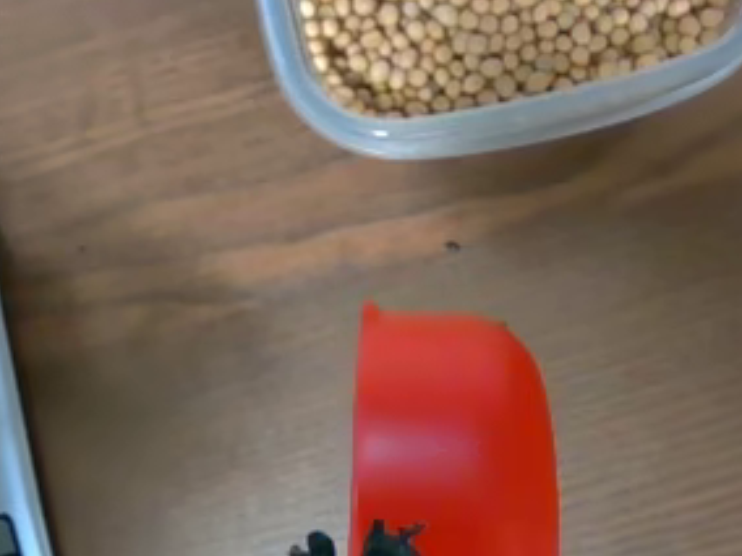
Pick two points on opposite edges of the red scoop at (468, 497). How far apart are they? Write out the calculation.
Actual span: about 2.7 cm
Edge pixels: (350, 494), (557, 500)
Apparent span = sqrt((557 - 350)^2 + (500 - 494)^2) = 207 px
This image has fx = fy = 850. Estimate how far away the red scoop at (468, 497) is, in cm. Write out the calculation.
Distance = focal length * actual span / apparent span = 850 * 2.7 / 207 = 11.1 cm
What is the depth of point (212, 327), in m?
0.331
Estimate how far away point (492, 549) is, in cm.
10.4
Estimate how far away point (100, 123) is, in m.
0.347
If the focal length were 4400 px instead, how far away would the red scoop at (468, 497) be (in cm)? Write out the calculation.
Distance = focal length * actual span / apparent span = 4400 * 2.7 / 207 = 57.4 cm
